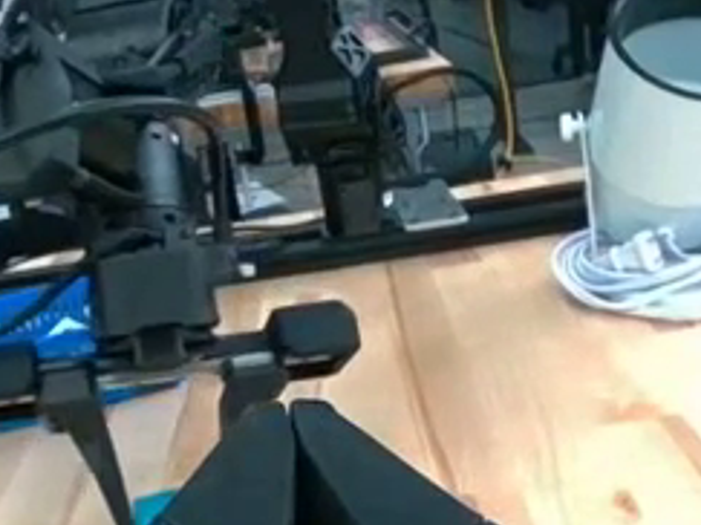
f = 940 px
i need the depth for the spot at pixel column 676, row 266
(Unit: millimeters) 598 mm, roughly.
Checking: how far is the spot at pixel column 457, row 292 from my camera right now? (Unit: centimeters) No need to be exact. Close to 68 cm.
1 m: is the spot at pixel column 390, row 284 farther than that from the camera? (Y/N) N
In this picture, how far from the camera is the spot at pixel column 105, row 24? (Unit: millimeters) It's roughly 456 mm from the lens.
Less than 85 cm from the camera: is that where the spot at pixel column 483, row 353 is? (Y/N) Y
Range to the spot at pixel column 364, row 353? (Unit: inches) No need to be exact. Looks like 24 in.
